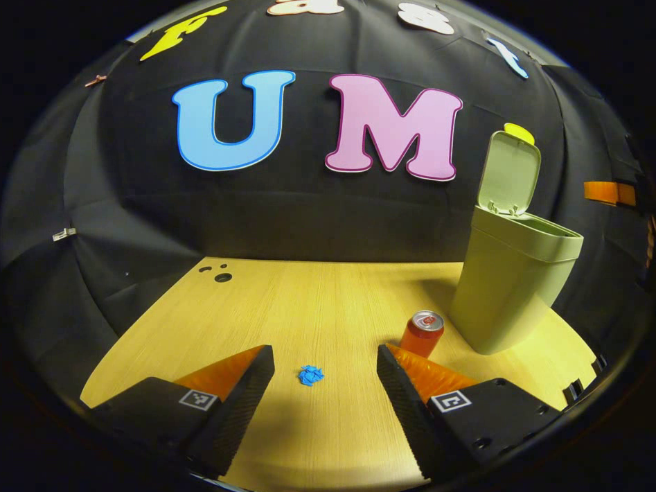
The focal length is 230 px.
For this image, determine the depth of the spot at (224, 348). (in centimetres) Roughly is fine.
Roughly 34cm.
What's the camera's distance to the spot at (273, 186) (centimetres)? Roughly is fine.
Roughly 55cm.
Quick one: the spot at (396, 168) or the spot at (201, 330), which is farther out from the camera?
The spot at (396, 168).
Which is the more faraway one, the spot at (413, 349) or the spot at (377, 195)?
The spot at (377, 195).
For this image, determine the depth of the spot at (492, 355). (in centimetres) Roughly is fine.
Roughly 33cm.
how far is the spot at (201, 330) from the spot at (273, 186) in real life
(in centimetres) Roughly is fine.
Roughly 43cm.
